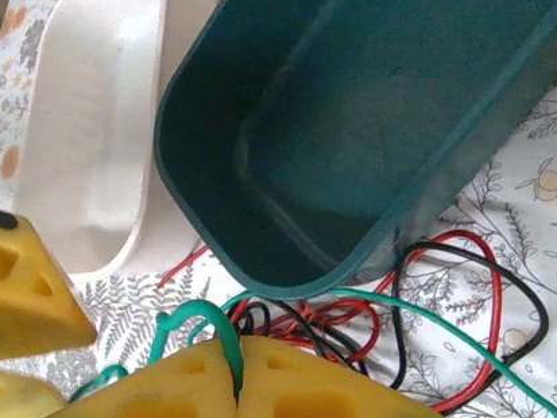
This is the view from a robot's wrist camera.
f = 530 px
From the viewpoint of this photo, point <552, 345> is 22.7 centimeters away.
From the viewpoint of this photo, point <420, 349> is 25.8 centimeters away.
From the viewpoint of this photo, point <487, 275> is 24.6 centimeters away.
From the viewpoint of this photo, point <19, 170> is 39.2 centimeters away.
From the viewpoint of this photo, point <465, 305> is 24.9 centimeters away.
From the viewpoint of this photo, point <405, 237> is 23.6 centimeters away.
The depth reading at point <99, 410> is 6.7 centimeters.
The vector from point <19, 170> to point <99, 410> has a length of 37.5 centimeters.
